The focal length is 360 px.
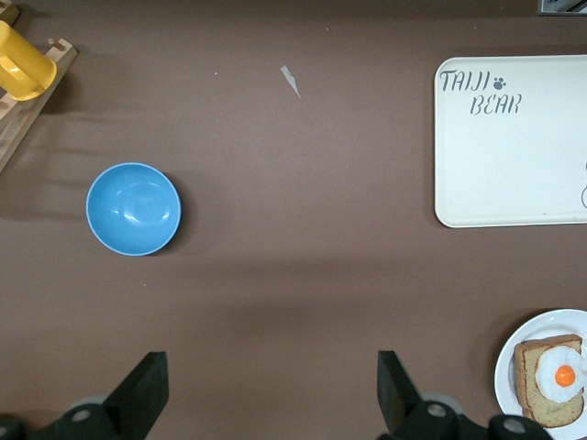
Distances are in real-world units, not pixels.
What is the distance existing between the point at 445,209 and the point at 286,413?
42.8 cm

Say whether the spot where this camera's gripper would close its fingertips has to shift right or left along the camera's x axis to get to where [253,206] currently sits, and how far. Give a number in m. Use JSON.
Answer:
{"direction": "left", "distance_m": 0.058}

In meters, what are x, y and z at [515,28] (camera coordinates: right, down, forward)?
(0.343, -0.307, 0.553)

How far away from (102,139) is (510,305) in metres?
0.714

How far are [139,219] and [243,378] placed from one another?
30.8 cm

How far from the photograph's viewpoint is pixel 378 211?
0.571 meters

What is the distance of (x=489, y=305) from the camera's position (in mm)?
588

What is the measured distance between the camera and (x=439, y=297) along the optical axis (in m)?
0.584

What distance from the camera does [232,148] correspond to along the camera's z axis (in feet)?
1.827

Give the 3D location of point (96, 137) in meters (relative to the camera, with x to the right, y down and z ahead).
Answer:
(-0.312, -0.136, 0.550)

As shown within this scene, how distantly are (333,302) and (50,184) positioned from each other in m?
0.486

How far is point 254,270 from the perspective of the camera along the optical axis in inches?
22.55

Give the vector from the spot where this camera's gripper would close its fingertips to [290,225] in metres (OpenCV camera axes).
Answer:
(0.000, -0.061, 0.404)

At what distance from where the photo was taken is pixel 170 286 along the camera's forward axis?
1.875 ft

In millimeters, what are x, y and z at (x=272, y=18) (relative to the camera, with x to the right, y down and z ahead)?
(-36, -316, 543)

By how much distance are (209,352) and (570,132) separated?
0.682m

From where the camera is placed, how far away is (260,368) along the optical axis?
23.06 inches

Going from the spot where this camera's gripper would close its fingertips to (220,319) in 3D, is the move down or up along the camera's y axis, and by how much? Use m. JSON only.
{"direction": "down", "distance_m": 0.093}

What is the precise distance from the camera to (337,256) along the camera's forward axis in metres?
0.575

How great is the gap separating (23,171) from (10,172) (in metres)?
0.020

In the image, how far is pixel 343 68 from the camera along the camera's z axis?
1.809 feet

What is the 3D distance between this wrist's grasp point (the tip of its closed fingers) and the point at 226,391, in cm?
48.8
